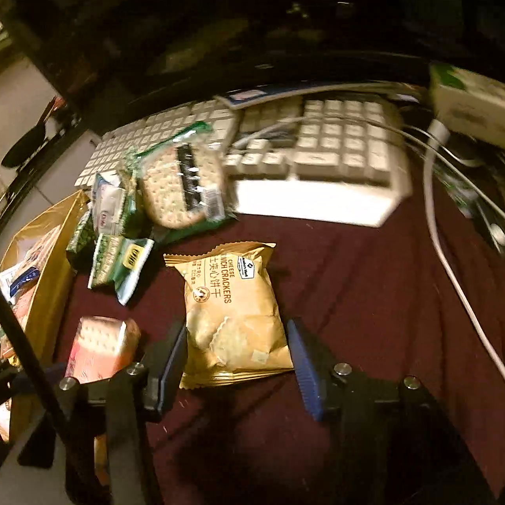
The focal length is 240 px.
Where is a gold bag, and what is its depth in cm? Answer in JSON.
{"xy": [236, 312], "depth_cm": 11.4}
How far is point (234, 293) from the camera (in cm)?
11.8
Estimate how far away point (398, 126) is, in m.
0.157
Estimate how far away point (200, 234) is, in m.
0.185
